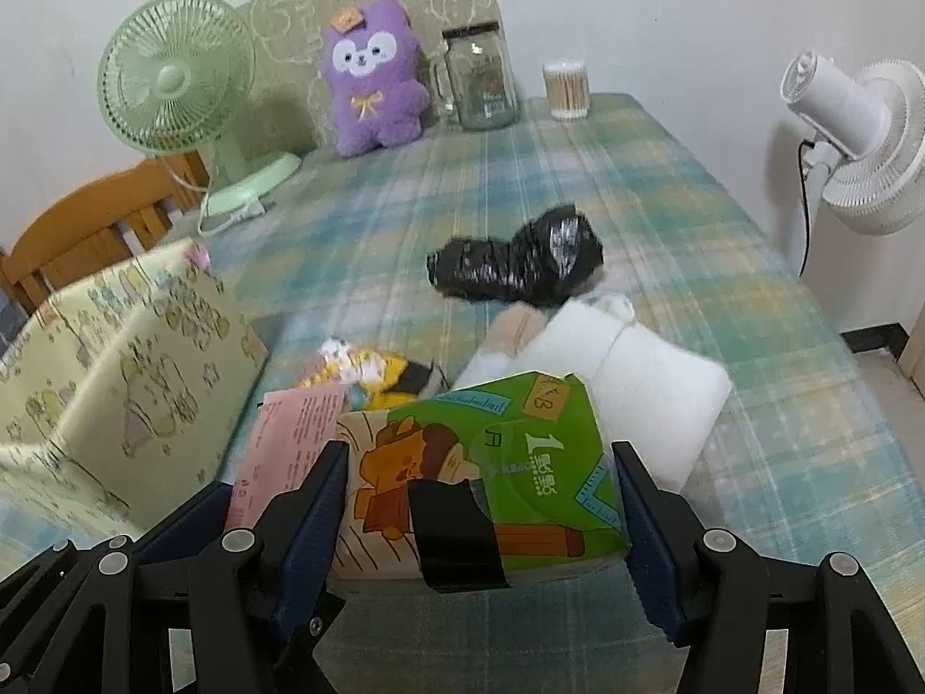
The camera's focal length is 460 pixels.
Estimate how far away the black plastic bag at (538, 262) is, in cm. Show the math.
Actual span ≈ 10.2 cm
Edge pixels: (440, 292), (602, 243)
Apparent span = √((602 - 440)² + (292 - 243)²) = 169 px
Distance from the camera = focal length · actual span / apparent span = 460 · 10.2 / 169 = 27.8 cm
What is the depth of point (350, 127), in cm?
54.1
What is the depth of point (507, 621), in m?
0.142
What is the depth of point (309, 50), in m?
0.554
